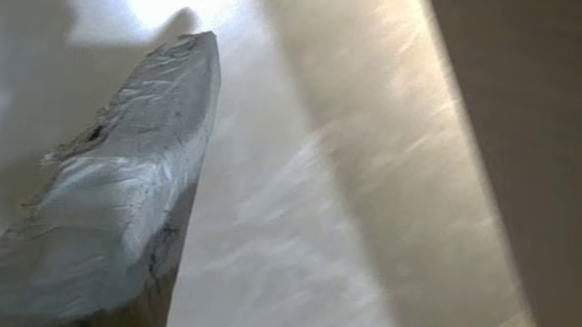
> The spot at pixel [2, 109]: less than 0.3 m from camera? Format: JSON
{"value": false}
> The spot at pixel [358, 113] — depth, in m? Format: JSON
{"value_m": 0.632}
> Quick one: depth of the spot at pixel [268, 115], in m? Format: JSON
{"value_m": 0.611}
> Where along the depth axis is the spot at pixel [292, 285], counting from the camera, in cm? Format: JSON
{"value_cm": 66.4}
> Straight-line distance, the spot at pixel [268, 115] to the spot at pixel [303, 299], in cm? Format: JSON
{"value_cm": 19.5}
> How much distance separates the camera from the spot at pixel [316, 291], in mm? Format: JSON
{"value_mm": 673}
